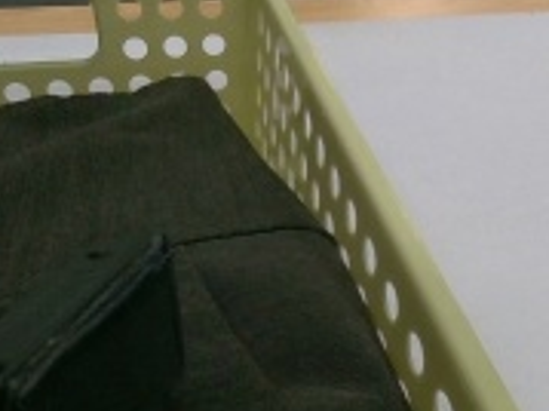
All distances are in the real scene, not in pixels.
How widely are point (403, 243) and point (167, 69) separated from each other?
17.1 cm

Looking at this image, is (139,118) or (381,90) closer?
(139,118)

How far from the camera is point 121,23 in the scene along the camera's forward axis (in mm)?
271

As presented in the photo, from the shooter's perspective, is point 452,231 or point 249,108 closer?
point 452,231

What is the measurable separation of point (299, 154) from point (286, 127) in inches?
0.80

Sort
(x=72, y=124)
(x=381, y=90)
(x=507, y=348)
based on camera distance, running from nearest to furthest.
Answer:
(x=507, y=348) < (x=72, y=124) < (x=381, y=90)

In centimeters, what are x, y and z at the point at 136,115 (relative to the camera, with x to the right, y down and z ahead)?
(-4.4, -3.0, 23.2)

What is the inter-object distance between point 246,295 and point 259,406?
0.045 metres

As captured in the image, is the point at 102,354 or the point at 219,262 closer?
the point at 102,354

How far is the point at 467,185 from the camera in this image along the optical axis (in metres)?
0.293

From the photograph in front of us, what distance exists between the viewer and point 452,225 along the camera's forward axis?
10.68 inches

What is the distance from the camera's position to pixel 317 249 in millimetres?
166

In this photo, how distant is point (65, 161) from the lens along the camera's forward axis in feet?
0.683

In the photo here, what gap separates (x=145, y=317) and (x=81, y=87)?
0.211m

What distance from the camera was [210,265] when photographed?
15.5 cm

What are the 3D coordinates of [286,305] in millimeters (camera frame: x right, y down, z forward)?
(3, 21, 139)

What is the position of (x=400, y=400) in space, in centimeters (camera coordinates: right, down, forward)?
(2.3, 3.6, 11.9)

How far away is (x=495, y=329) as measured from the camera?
22.6cm

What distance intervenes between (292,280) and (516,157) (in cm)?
20.2

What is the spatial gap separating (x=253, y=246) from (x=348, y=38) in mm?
281

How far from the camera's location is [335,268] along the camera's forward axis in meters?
0.159

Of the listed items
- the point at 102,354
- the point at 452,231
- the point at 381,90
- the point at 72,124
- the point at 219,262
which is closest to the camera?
the point at 102,354

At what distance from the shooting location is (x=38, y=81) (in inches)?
10.98
